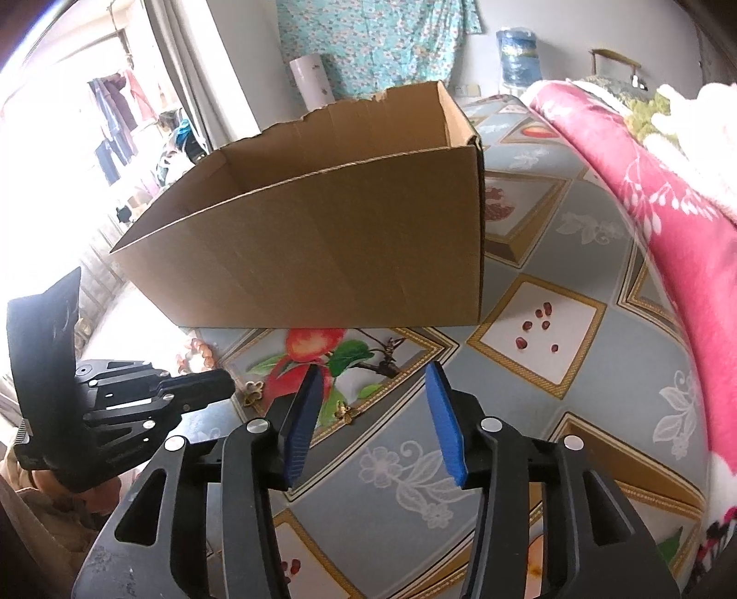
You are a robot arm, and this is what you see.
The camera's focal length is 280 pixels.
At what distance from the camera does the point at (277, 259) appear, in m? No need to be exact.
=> 0.14 m
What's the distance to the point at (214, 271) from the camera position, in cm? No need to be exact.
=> 16 cm
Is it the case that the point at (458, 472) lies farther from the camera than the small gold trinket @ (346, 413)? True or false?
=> false
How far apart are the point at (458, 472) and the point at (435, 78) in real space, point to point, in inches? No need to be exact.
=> 80 in
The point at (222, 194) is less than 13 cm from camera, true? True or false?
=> false
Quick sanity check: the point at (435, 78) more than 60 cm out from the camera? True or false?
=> true
